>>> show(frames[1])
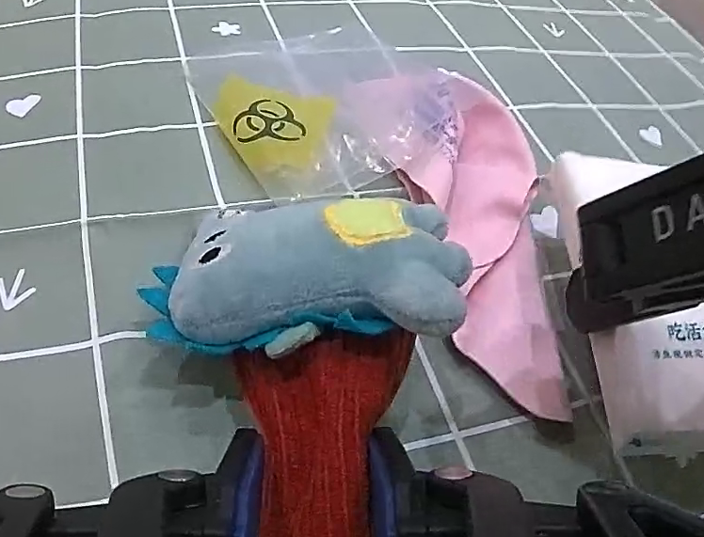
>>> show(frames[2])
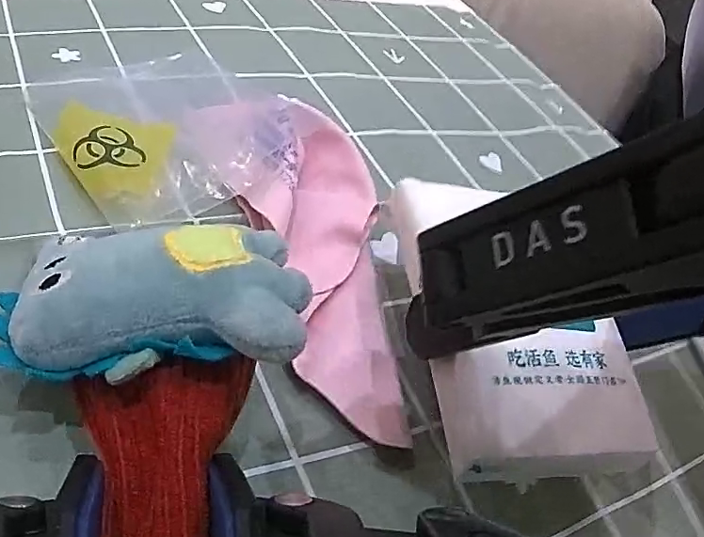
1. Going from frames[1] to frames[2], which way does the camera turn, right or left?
Right
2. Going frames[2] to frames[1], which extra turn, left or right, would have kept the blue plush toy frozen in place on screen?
Right
